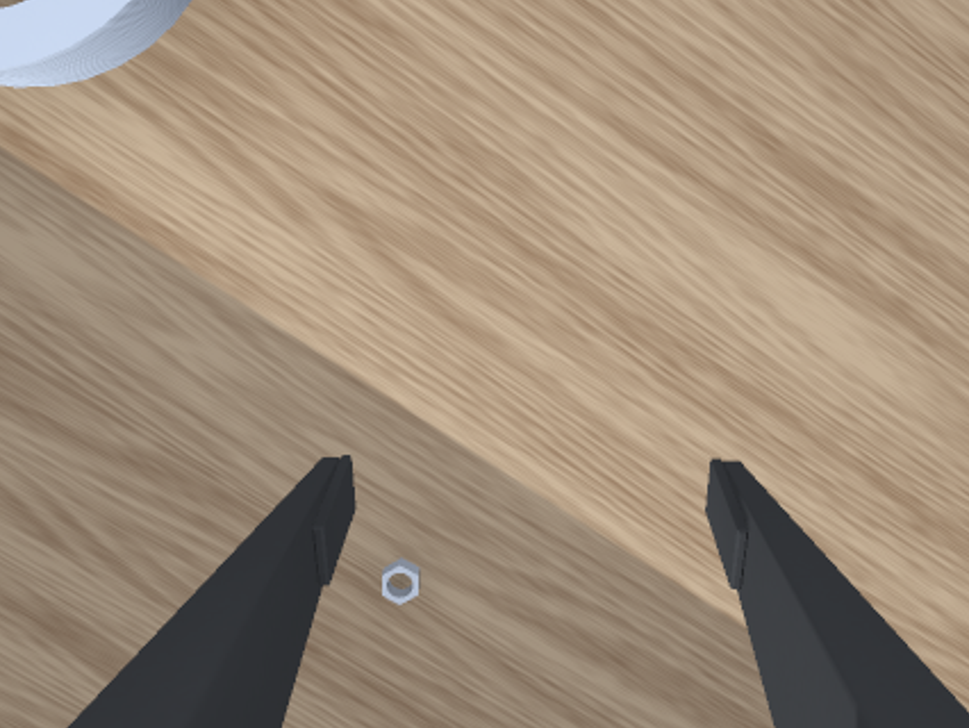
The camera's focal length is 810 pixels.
Is the roll of tape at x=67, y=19 less than 0.19 meters away from the gripper tips or not? Answer yes or no.
yes
Is the nut less than 0.085 meters away from the gripper tips or not? Answer yes or no.
no
Is the surface at x=569, y=126 less than 0.07 meters away from the gripper tips or not? Answer yes or no.
no
